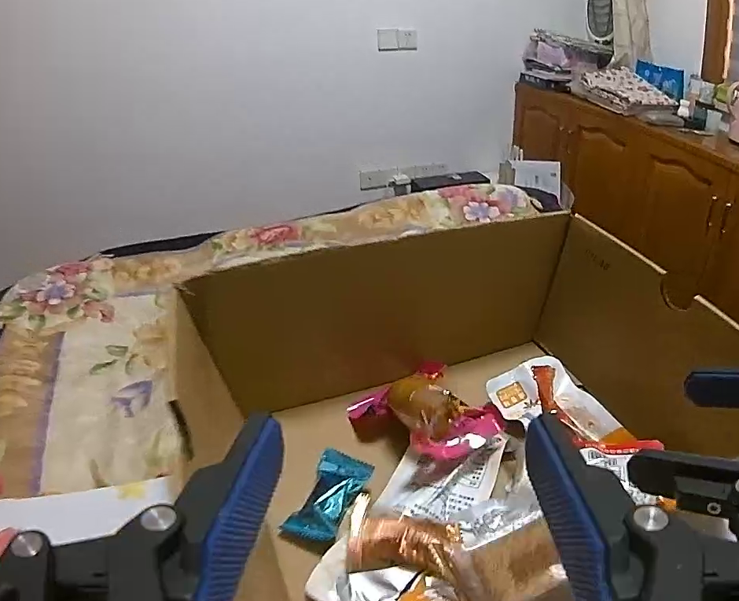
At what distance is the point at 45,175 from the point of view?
1562 mm

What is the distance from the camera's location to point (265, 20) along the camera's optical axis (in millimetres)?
1570

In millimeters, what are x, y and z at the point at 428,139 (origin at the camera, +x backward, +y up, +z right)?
(-2060, 718, 255)

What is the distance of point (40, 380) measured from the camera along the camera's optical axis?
70.9 centimetres

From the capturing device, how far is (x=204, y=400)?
253 millimetres

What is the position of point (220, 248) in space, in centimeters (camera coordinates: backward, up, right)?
(-115.4, 12.8, -37.0)

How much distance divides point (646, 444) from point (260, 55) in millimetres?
1814

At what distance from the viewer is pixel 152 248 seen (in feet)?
3.808

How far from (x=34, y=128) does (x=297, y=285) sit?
181.5cm

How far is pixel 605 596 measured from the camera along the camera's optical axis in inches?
2.31

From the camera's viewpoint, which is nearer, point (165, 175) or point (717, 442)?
point (717, 442)

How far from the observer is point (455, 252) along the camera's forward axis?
34.1cm

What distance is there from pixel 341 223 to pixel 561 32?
1.631 meters

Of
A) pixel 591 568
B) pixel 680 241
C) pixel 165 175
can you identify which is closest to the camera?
pixel 591 568

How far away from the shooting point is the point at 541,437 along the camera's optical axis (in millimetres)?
99

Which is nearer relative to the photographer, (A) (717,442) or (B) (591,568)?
(B) (591,568)

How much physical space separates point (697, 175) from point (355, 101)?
133.1 centimetres

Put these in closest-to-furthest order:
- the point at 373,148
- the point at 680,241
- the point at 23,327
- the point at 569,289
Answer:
1. the point at 569,289
2. the point at 23,327
3. the point at 680,241
4. the point at 373,148

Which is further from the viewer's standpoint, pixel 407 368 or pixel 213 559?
pixel 407 368

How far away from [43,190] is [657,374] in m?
2.061

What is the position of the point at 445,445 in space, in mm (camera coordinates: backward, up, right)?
(-281, -88, 45)

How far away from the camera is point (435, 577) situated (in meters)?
0.225

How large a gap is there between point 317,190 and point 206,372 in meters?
1.823
